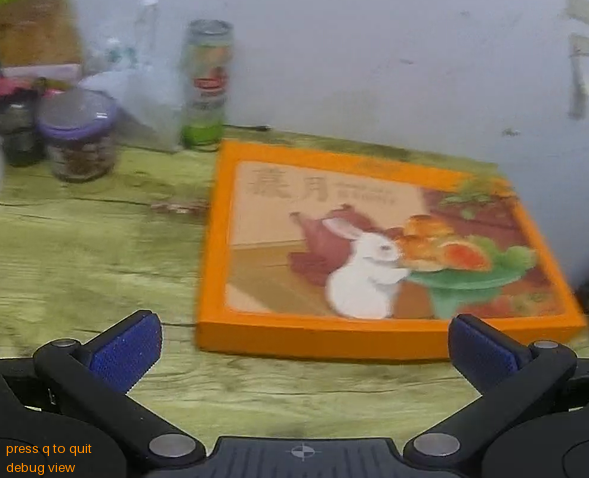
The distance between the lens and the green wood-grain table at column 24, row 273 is 41 cm.
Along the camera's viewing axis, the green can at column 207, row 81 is 53 cm out.
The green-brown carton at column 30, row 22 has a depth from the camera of 50 cm.
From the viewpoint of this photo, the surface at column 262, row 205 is 46 cm away.
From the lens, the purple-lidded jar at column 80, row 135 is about 47 cm away.
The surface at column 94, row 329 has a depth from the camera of 39 cm.
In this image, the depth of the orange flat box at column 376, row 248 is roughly 44 cm.
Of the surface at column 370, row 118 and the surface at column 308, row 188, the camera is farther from the surface at column 370, row 118.
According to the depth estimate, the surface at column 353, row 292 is 40 cm from the camera.
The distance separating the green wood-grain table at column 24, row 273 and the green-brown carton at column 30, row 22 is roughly 36 cm.
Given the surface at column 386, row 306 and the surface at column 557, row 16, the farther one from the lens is the surface at column 557, row 16.
